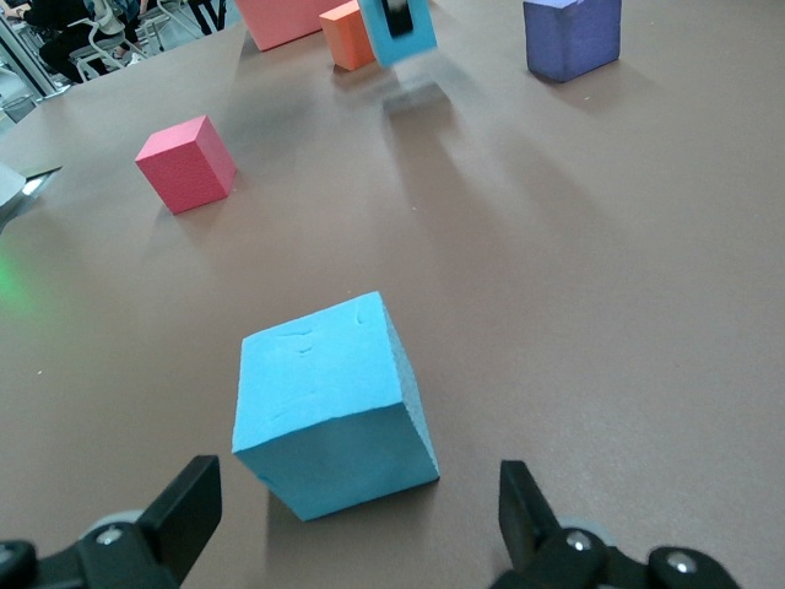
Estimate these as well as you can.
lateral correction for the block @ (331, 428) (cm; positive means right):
-1
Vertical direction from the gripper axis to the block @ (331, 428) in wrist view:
up
